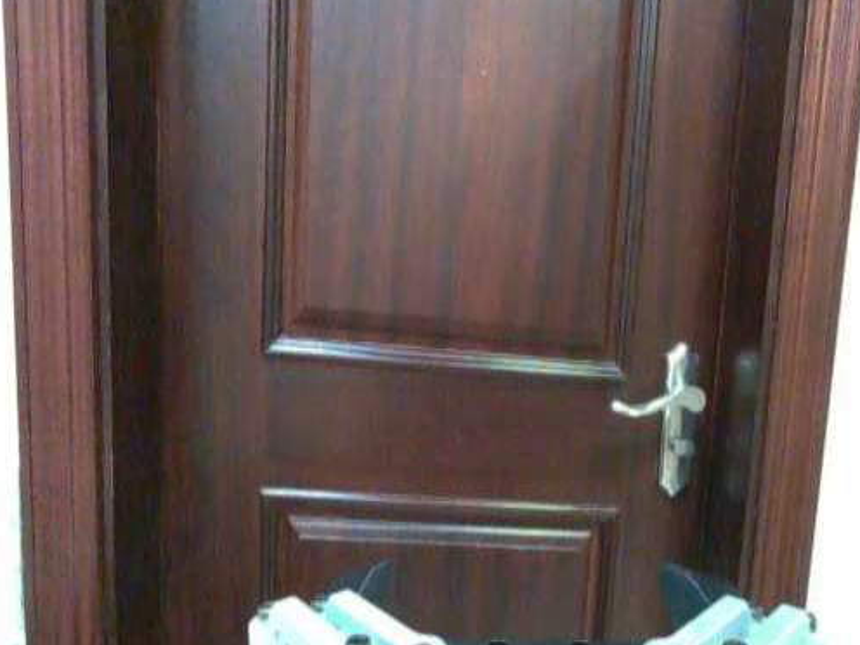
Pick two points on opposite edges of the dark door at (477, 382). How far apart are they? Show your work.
Real size ≈ 66.1 cm
Edge pixels: (162, 382), (710, 382)
Apparent size = 710 - 162 = 548 px
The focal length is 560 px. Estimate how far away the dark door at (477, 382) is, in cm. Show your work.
Depth = focal length × real size / apparent size = 560 × 66.1 / 548 = 67.5 cm
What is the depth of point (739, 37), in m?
0.678
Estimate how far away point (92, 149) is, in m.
0.528
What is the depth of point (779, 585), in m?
0.628
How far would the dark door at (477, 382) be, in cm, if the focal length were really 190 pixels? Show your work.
Depth = focal length × real size / apparent size = 190 × 66.1 / 548 = 22.9 cm
